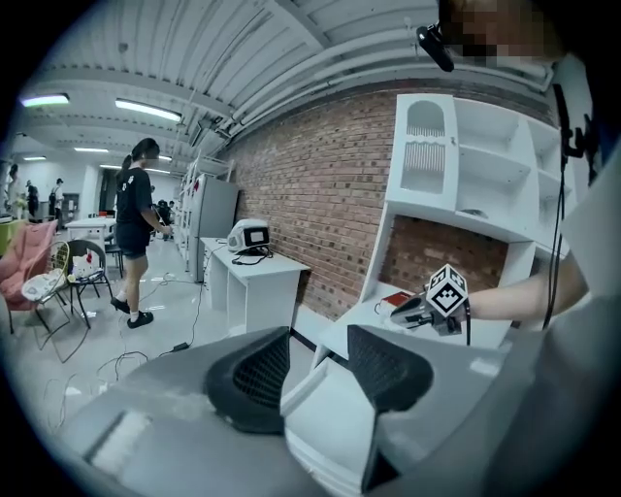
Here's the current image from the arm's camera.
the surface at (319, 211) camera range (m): 1.191
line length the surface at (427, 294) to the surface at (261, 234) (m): 1.191
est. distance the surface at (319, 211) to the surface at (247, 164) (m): 1.623
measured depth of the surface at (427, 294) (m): 0.265
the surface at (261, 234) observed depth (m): 1.203
